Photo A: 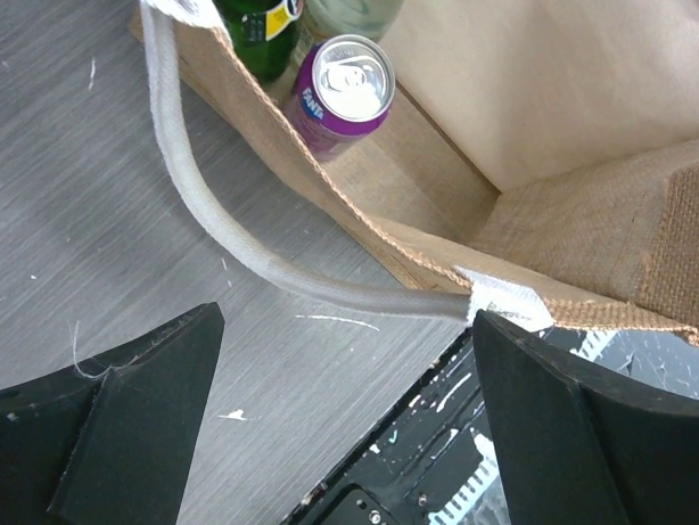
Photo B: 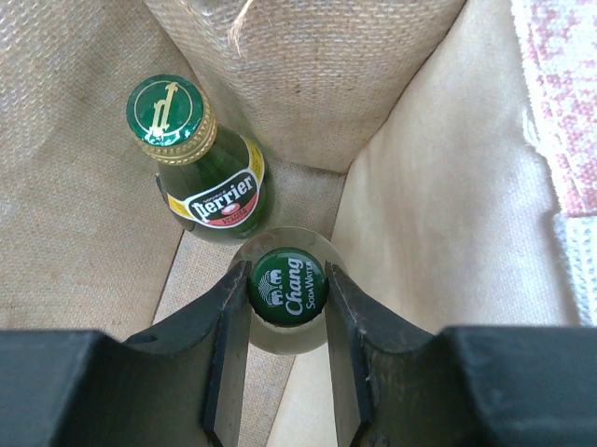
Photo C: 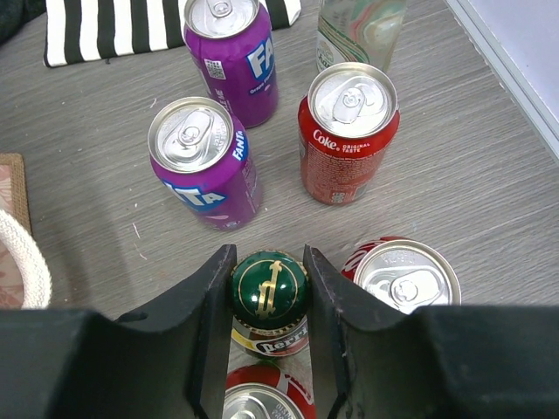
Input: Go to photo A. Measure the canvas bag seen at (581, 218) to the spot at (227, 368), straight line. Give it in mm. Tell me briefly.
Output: Somewhere around 288 millimetres.
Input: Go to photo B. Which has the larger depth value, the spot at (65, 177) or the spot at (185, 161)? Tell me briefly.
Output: The spot at (65, 177).
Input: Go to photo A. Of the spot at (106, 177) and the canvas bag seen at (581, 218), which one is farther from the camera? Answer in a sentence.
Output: That's the spot at (106, 177).
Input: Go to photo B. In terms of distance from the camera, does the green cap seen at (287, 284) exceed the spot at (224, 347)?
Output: yes
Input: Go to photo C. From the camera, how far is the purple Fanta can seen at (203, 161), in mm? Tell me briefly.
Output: Estimated at 206 millimetres.
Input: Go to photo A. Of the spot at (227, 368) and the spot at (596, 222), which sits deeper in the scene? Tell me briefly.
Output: Probably the spot at (227, 368).
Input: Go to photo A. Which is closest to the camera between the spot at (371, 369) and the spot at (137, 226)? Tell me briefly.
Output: Should be the spot at (137, 226).
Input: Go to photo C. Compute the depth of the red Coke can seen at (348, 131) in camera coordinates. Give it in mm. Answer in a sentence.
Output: It's about 204 millimetres away.
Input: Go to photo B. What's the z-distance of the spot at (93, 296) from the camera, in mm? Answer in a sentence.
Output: It's roughly 226 millimetres from the lens.
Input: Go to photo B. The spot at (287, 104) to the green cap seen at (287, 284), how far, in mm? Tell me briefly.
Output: About 73 millimetres apart.
